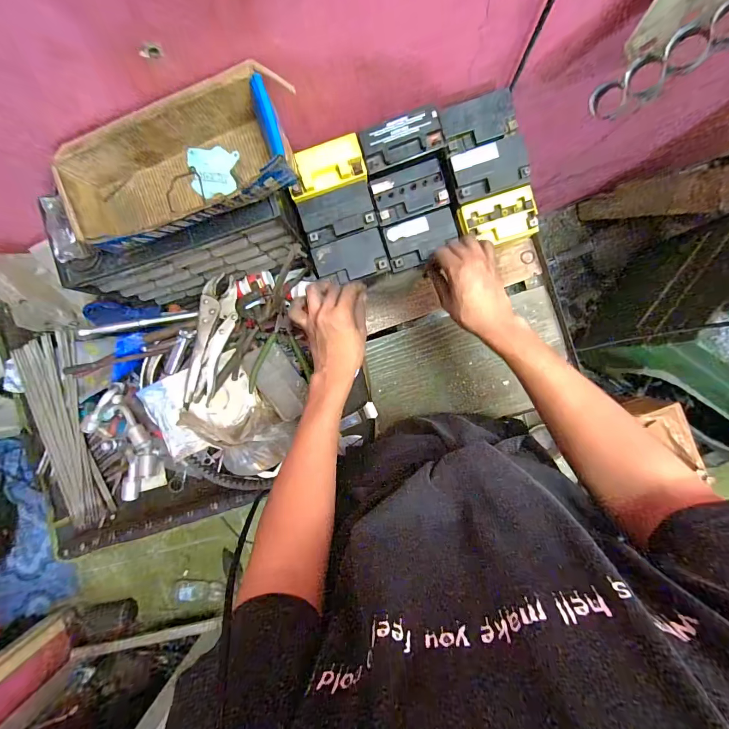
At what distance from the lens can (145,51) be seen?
34.5 cm

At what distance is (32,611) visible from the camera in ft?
4.701

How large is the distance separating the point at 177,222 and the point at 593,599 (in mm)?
502

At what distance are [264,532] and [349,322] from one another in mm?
262

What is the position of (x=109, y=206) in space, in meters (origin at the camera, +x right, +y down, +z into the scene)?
(-0.316, -0.196, 0.439)

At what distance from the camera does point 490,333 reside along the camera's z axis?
1.444 ft

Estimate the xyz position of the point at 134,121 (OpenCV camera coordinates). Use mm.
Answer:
(-245, -259, 377)

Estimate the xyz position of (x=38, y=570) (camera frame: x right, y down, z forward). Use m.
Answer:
(-1.310, 0.831, 1.426)

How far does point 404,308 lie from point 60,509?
74.2cm

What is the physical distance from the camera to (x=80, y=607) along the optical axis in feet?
4.589

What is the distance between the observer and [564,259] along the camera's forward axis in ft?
4.048

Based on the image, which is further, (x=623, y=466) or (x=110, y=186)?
(x=110, y=186)

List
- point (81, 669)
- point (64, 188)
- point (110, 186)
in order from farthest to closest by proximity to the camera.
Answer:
point (81, 669) > point (110, 186) > point (64, 188)

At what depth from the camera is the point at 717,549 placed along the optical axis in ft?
0.850

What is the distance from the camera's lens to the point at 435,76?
50.1 cm

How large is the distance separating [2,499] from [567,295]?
2.327 meters

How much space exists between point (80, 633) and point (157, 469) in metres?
1.334

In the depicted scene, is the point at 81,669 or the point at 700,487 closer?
the point at 700,487

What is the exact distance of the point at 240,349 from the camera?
555 millimetres

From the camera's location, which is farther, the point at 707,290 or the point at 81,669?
the point at 81,669

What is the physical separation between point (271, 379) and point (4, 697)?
1569 millimetres

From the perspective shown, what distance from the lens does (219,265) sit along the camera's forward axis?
53.9 centimetres

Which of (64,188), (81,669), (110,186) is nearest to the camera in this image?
(64,188)
